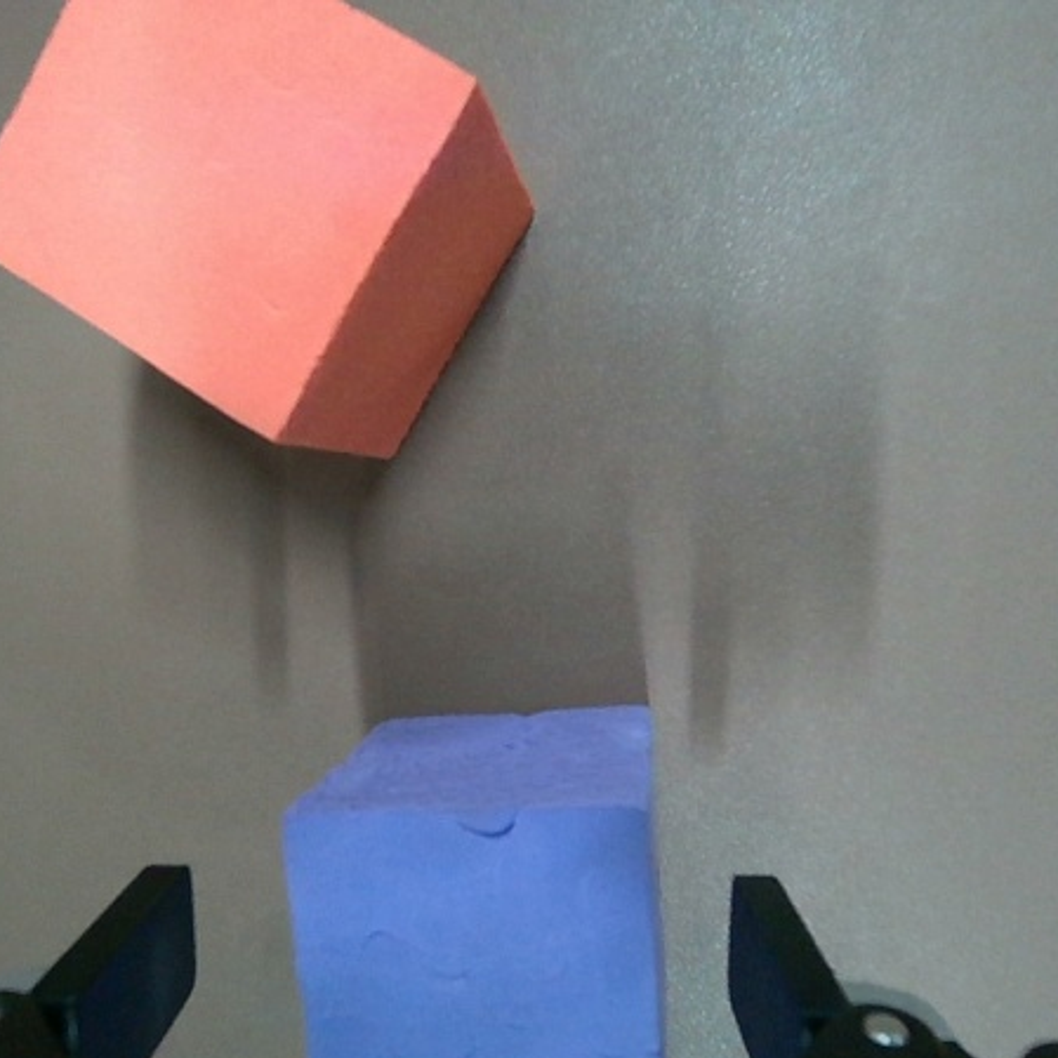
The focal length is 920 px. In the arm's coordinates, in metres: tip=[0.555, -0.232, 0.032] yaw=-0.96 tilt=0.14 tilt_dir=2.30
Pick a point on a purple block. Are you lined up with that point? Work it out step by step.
Purple block: pixel (472, 920)
Going straight down, the gripper lands at: (463, 920)
Offset right in the image: about 0.005 m
Offset up in the image: about 0.010 m
Image right, in the arm's axes = (cos(yaw), sin(yaw)) = (cos(-0.96), sin(-0.96)) = (0.574, -0.819)
Image up, in the arm's axes = (-sin(yaw), cos(yaw)) = (0.819, 0.574)
Move = offset right * image right + offset up * image up = 0.005 * (0.574, -0.819) + 0.010 * (0.819, 0.574) = (0.011, 0.002) m
New position = tip + move = (0.555, -0.232) + (0.011, 0.002) = (0.566, -0.230) m
Distance to move = sqrt(0.011^2 + 0.002^2) = 0.011 m
Lined up (within 0.02 m)? 0.011 < 0.02, so yes
